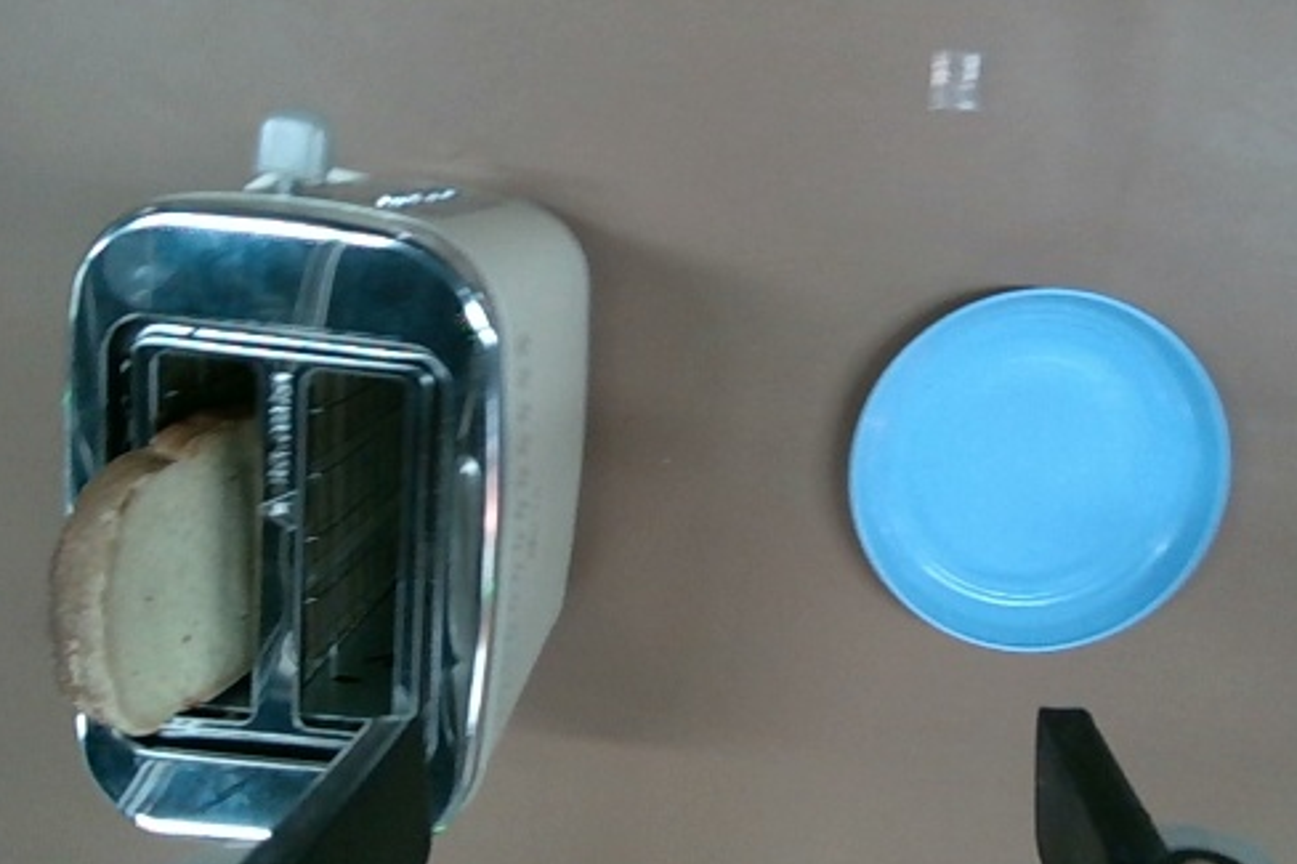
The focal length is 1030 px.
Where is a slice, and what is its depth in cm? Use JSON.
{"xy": [152, 572], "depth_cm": 34.3}
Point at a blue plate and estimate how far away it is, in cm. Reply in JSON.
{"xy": [1040, 469], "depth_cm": 55.5}
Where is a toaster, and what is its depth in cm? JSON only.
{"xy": [397, 323], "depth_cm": 35.2}
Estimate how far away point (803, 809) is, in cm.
59.8
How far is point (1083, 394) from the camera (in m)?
0.547
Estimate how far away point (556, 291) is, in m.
0.453
